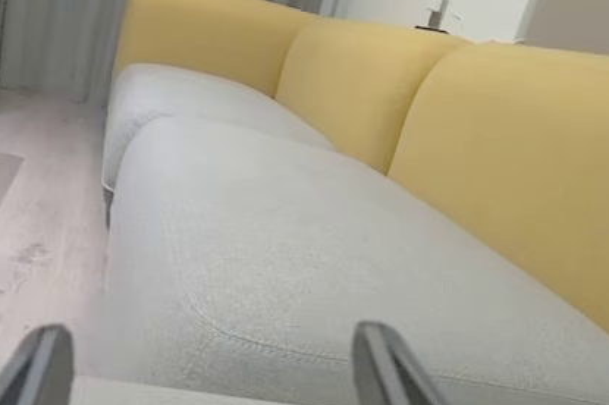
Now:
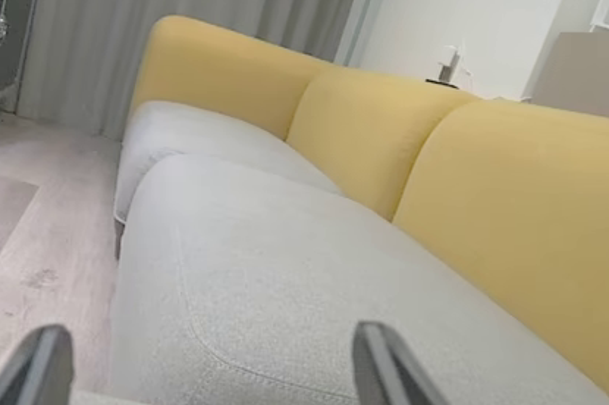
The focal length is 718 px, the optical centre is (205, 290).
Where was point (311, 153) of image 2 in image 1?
[301, 109]
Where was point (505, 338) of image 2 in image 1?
[511, 290]
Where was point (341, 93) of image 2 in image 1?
[328, 45]
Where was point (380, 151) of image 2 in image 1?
[372, 103]
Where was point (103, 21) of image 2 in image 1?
out of view
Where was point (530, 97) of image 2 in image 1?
[523, 38]
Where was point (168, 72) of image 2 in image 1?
[149, 33]
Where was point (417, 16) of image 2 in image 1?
out of view
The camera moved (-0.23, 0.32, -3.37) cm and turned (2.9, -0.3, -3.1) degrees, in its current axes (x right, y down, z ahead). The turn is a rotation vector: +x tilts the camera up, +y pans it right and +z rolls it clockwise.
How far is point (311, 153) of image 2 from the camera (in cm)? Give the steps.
Match in image 1: (301, 109)
Lens distortion: small
With the camera's turn undone = (301, 109) rotated by (-2.9, 0.3, 3.1) degrees = (312, 153)
Parallax in x = 312 − 311 = 1 px, too small to triangulate
Depth ≈ 244.1 cm
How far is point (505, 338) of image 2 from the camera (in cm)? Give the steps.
Match in image 1: (511, 290)
Lens distortion: small
With the camera's turn undone = (511, 290) rotated by (-2.9, 0.3, 3.1) degrees = (515, 343)
Parallax in x = 515 − 505 = 10 px
Pixels from centre = 515 − 205 = 310 px
Depth = (focal length × move right − pixels from centre × move ahead) / parallax = (718 × (-0.23) − 310 × (-3.37)) / 10 = (-165.14 − (-1044.7)) / 10 = 879.56 / 10 = 88.0 cm
